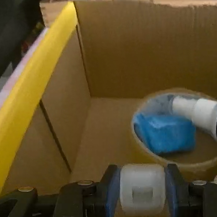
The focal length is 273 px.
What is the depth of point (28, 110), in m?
0.148
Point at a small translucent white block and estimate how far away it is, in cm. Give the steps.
Location: (143, 195)
Endpoints: (142, 164), (142, 214)
Span in pixels = 214 - 164 = 50 px
True span ≈ 2.4 cm
Depth = focal length · true span / span in pixels = 273 · 2.4 / 50 = 13.1 cm
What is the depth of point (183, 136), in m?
0.224
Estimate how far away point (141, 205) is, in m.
0.119
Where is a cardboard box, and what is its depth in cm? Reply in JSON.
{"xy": [191, 46], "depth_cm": 23.6}
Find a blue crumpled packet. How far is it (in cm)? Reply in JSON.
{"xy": [165, 136], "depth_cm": 22.2}
